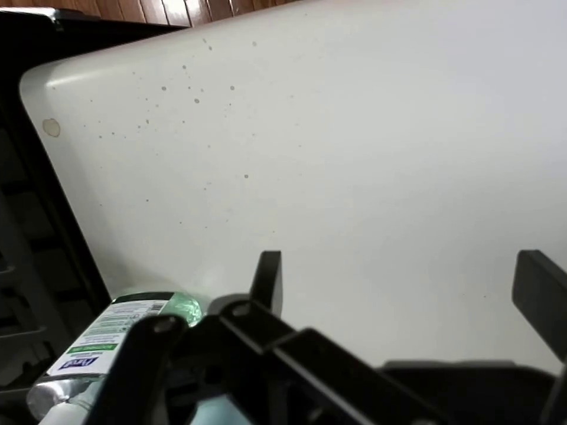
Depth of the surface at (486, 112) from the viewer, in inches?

I'd estimate 10.0 in.

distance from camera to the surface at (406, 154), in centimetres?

It's roughly 27.4 cm from the lens.

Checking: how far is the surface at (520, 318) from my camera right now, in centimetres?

Approximately 30.4 cm.

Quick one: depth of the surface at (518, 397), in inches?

3.3 in from the camera.

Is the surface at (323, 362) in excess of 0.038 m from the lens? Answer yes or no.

yes

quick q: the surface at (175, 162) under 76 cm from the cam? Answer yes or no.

yes

